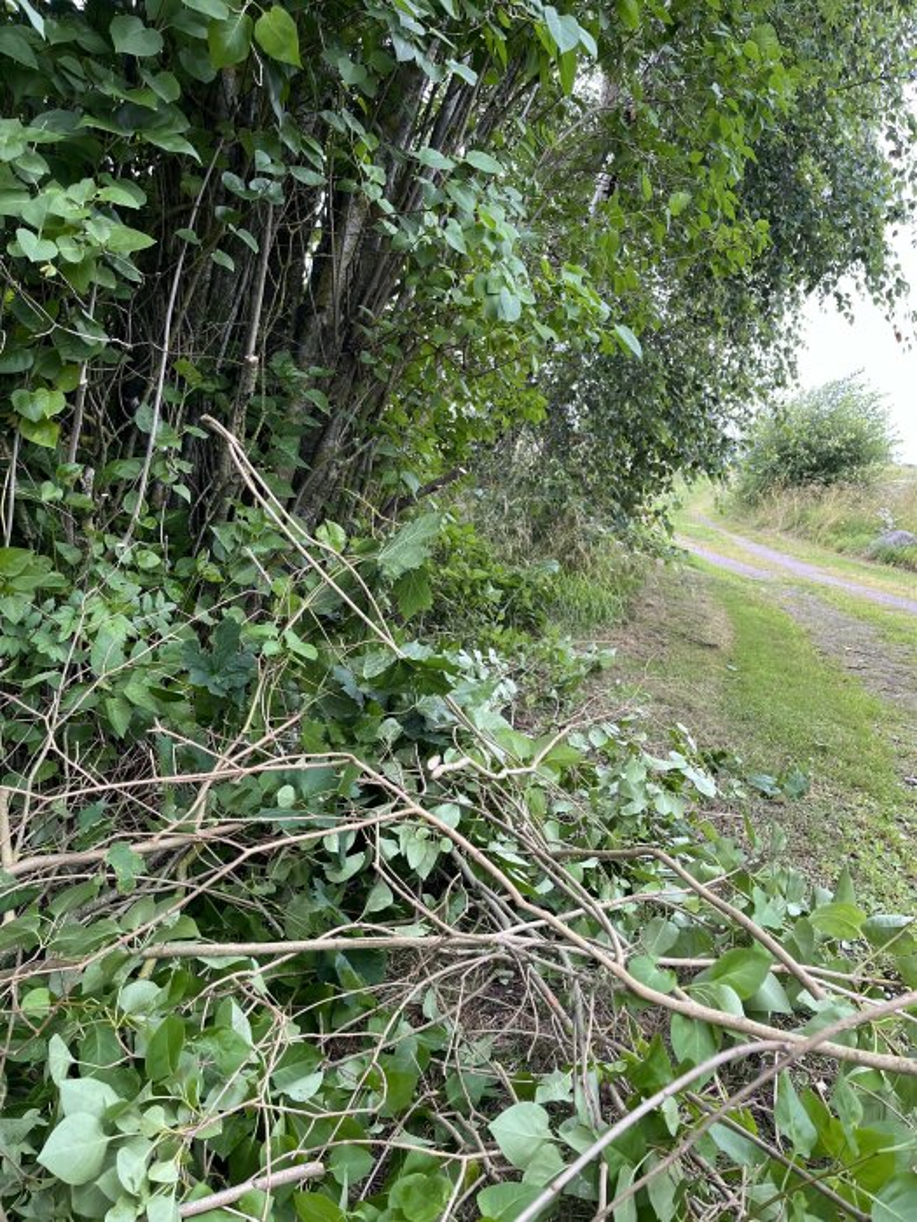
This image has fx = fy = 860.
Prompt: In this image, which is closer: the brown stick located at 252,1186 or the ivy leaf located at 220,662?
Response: brown stick

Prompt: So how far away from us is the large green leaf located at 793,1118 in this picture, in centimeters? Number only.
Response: 104.9

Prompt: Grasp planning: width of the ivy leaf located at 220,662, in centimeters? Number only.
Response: 13.1

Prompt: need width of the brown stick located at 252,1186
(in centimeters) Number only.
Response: 1.3

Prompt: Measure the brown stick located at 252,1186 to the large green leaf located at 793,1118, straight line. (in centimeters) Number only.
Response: 66.0

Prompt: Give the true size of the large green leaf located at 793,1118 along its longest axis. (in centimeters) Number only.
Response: 10.3

